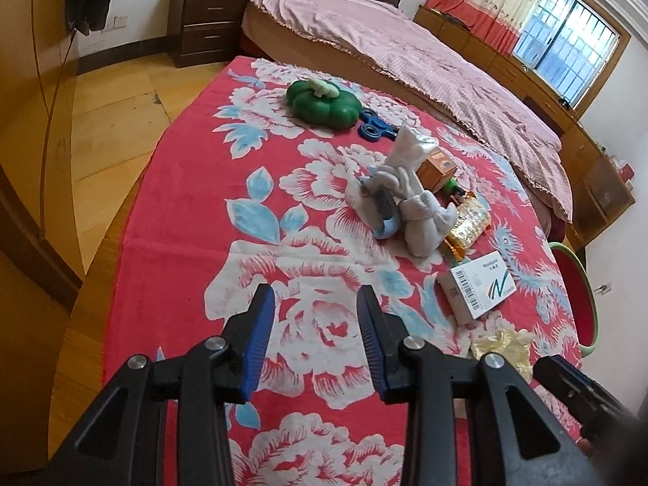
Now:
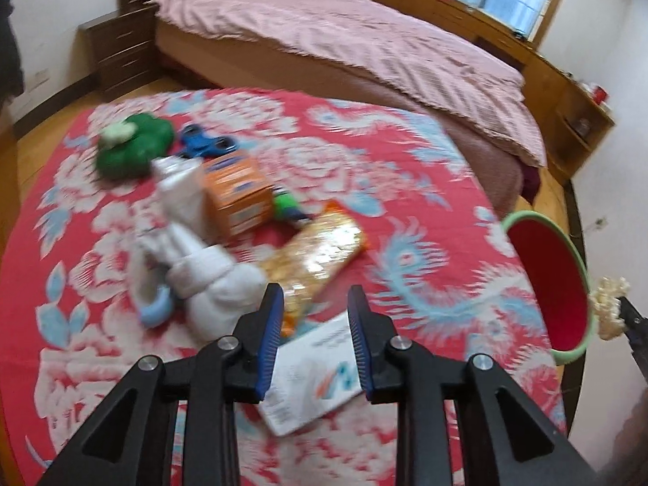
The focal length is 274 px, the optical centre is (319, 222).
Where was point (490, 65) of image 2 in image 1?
[536, 126]
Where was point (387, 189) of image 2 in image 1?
[490, 196]
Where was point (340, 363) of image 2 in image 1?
[495, 279]
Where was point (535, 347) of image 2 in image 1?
[568, 324]
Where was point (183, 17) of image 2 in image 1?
[279, 9]
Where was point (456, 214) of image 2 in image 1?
[525, 226]
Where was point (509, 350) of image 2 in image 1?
[556, 317]
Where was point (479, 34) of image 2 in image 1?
[528, 94]
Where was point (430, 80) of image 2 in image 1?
[495, 130]
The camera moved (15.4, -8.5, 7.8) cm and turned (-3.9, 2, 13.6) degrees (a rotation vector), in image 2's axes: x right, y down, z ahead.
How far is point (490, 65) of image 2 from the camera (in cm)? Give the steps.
In image 1: (536, 126)
Lens distortion: too large to triangulate
Estimated depth ≈ 119.4 cm
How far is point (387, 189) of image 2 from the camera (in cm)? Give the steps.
In image 1: (490, 196)
Lens distortion: too large to triangulate
Estimated depth ≈ 27.4 cm
